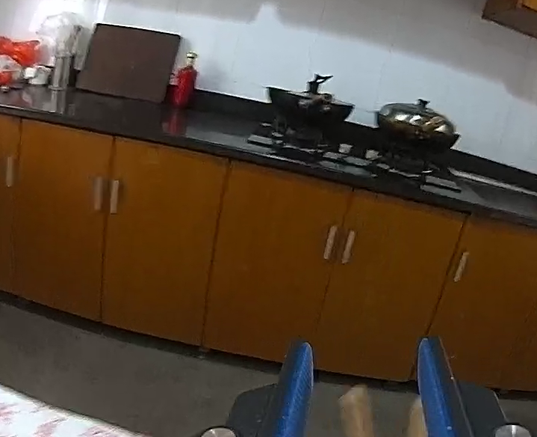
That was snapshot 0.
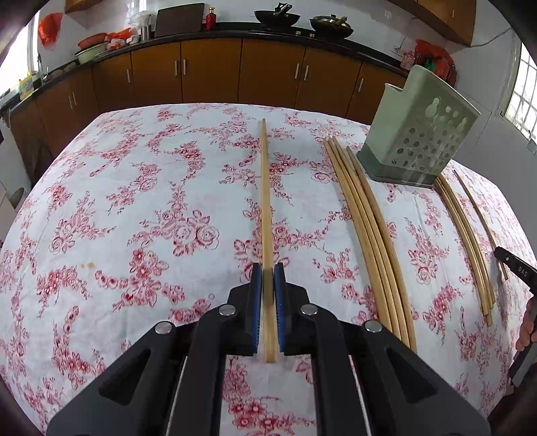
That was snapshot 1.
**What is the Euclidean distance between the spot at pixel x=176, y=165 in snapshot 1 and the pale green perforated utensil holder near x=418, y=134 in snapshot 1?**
About 25 centimeters.

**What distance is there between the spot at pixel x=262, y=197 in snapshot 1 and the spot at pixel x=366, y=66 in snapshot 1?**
About 140 centimeters.

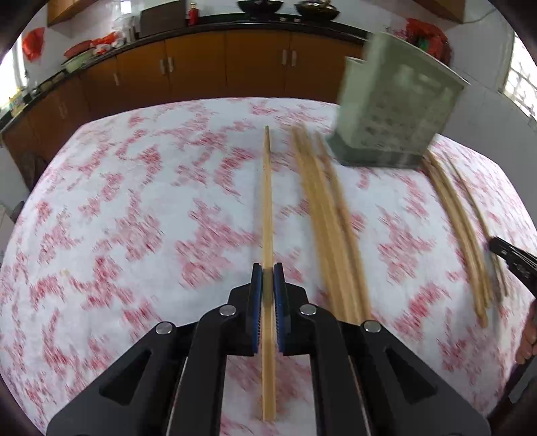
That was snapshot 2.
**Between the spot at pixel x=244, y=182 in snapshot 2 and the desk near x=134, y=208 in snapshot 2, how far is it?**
About 10 centimeters.

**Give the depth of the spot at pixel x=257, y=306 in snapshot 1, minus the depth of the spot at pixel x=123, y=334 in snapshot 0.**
-155 centimeters.

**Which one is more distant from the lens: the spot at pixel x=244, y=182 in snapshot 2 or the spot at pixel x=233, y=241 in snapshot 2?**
The spot at pixel x=244, y=182 in snapshot 2.

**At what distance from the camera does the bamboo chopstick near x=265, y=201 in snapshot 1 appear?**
About 16 centimeters.

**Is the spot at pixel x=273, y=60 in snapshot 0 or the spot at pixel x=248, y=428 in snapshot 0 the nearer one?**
The spot at pixel x=248, y=428 in snapshot 0.

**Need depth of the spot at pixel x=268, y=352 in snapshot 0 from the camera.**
About 156 centimeters.

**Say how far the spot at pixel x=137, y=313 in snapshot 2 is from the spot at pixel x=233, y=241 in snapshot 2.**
About 9 centimeters.

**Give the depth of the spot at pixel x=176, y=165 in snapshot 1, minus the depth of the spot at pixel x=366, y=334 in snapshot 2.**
13 centimeters.

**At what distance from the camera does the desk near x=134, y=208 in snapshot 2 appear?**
About 15 centimeters.

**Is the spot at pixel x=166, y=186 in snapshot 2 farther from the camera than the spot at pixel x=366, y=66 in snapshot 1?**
No.

